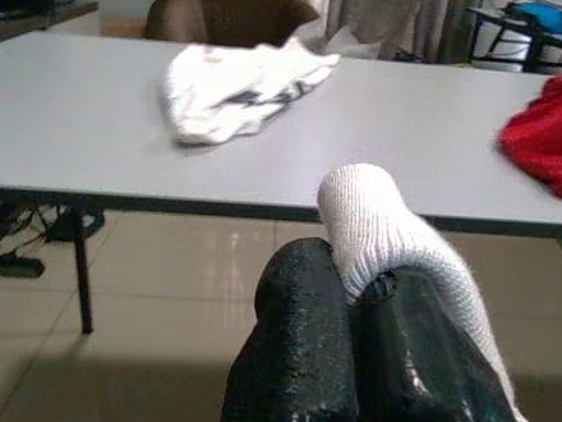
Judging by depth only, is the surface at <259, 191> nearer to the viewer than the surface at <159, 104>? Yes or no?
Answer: Yes.
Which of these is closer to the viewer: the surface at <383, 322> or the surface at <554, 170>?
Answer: The surface at <383, 322>.
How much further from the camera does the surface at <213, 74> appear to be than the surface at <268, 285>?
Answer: 60.8 centimeters.
